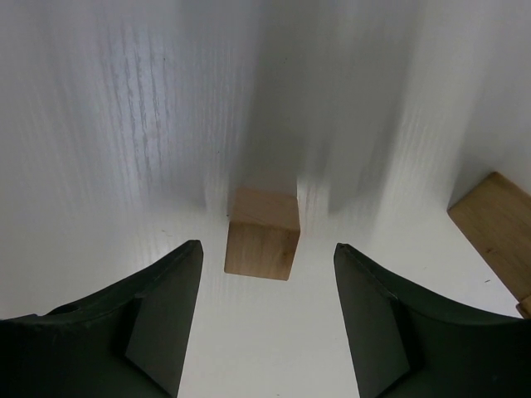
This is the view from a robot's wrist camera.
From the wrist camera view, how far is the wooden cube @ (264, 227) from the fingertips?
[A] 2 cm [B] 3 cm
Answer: [A]
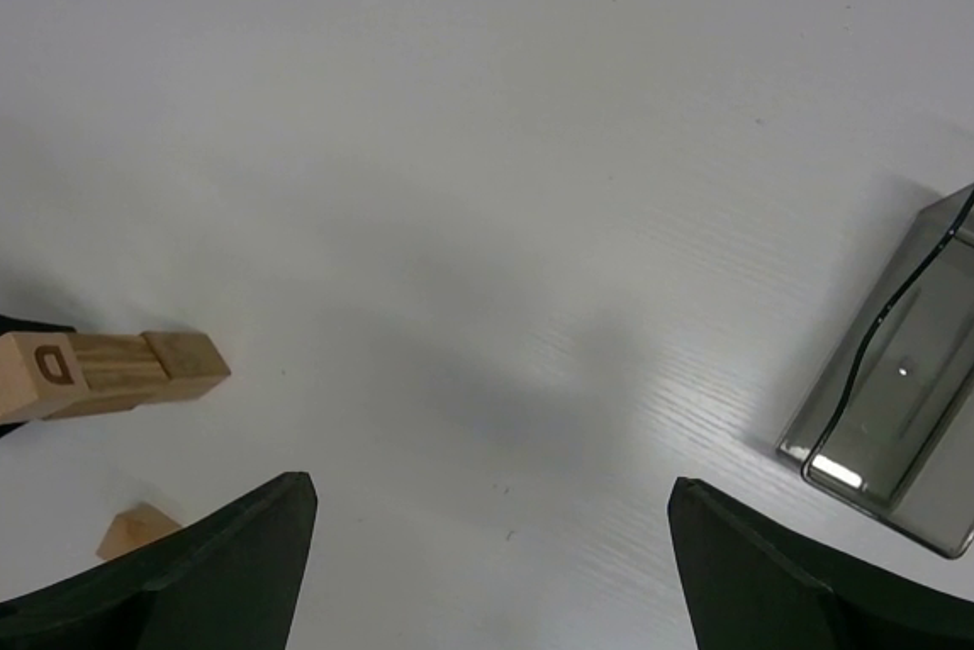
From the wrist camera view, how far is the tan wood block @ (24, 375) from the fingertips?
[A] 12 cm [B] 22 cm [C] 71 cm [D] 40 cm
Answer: [B]
